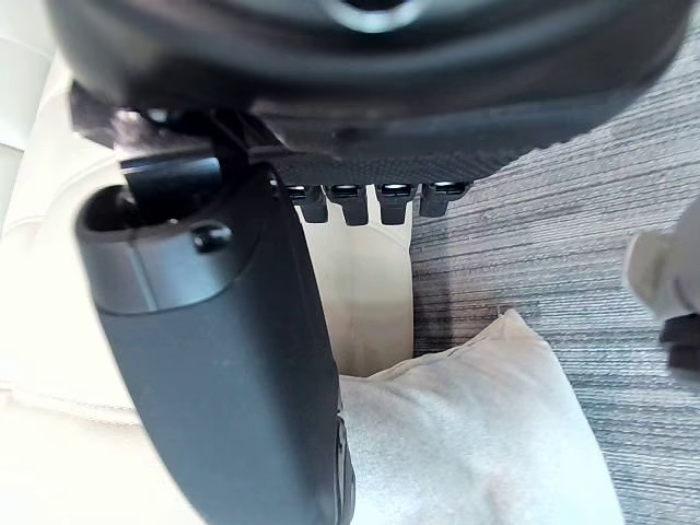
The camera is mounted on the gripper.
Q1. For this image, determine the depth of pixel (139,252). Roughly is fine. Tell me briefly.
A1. Estimated at 43mm.

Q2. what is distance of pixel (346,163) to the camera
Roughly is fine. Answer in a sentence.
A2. Pixel (346,163) sits about 77mm away.

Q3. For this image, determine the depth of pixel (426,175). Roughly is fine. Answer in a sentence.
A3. Pixel (426,175) sits about 84mm away.

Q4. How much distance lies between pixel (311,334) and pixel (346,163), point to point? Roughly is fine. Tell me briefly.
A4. 40mm

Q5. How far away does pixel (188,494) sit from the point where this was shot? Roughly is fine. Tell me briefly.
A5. About 61mm from the camera.

